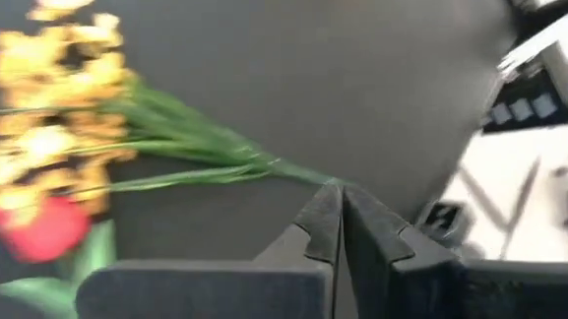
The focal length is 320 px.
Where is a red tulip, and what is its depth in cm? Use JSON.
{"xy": [41, 239], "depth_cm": 18.5}
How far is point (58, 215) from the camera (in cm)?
19.3
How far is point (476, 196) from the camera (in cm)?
184.3
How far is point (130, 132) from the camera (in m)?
0.228
